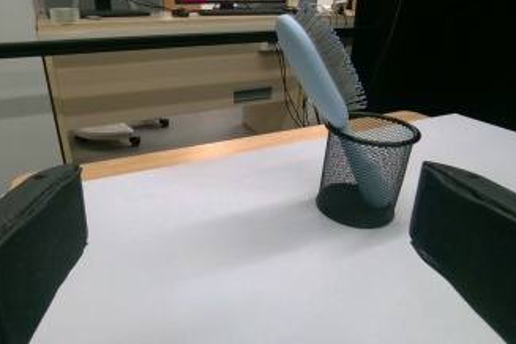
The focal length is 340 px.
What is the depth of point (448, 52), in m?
1.411
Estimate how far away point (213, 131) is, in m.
2.254
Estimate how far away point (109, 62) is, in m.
1.373
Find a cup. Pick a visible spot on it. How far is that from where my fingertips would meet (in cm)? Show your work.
Where the fingertips would meet: at (239, 177), depth ~ 11.4 cm
Cup: at (366, 158), depth ~ 31.8 cm
Ahead = object depth - fingertip depth = 31.8 - 11.4 = 20.4 cm
Right of the fingertips ~ 13.6 cm
Down from the fingertips ~ -0.4 cm
Total distance = sqrt(ahead**2 + right**2 + down**2) = sqrt(20.4**2 + 13.6**2 + (-0.4)**2) = 24.5 cm
